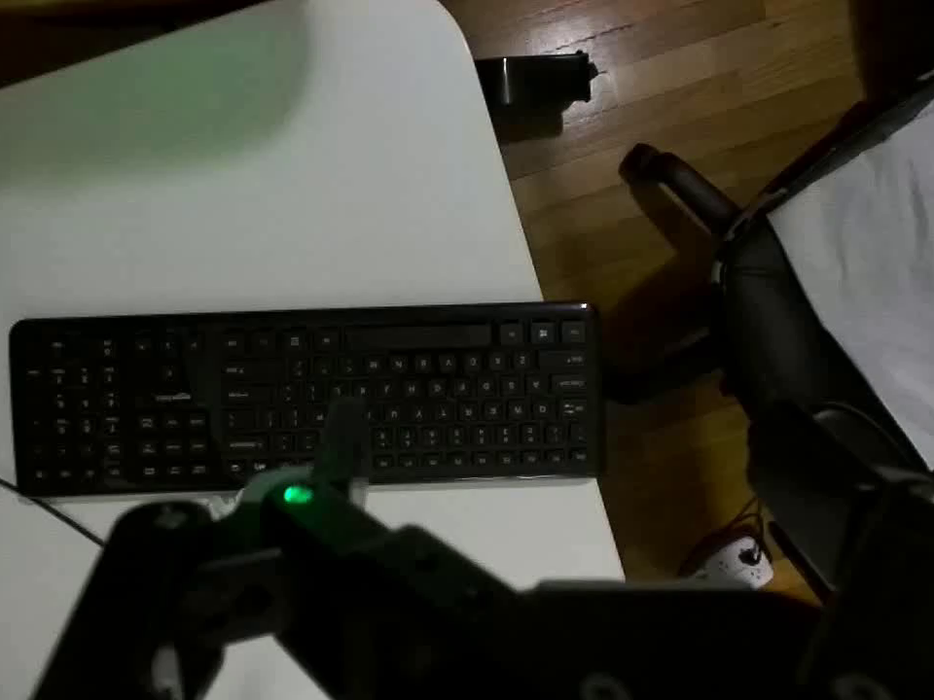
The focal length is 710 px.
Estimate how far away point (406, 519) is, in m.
0.581
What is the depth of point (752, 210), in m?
0.846
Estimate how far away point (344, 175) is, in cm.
54.3
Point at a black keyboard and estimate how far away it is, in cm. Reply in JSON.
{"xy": [170, 402], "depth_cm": 54.7}
